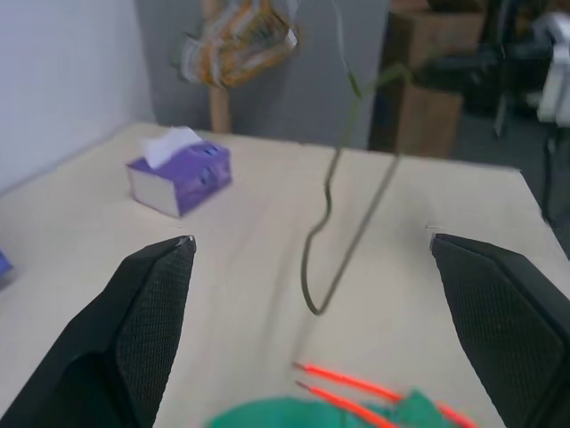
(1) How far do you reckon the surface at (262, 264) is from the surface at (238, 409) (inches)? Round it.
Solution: Just about 7 inches.
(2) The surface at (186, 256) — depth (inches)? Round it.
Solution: About 4 inches.
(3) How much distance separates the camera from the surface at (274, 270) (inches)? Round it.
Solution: I'd estimate 15 inches.
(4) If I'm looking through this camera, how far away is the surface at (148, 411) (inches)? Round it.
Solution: I'd estimate 3 inches.
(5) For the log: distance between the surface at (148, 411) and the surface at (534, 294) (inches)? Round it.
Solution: 3 inches or so.
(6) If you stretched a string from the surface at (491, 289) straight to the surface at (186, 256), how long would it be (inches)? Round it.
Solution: Best guess: 3 inches.
